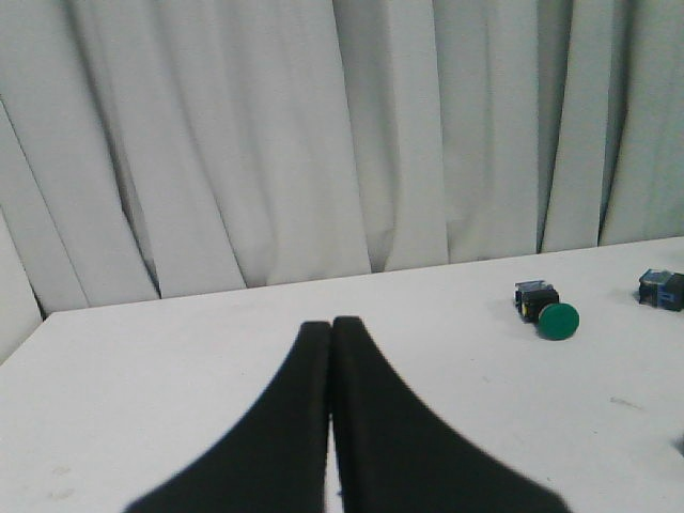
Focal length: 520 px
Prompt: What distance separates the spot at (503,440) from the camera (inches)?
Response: Close to 16.5in.

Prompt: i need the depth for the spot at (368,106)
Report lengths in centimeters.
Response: It's 62.0cm away.

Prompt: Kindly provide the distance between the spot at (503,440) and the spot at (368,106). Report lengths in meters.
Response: Around 0.386m, point to point.

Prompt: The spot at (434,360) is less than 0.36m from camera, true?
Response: no

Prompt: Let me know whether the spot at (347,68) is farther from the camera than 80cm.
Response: no

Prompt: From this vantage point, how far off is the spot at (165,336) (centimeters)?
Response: Estimated at 63.7cm.

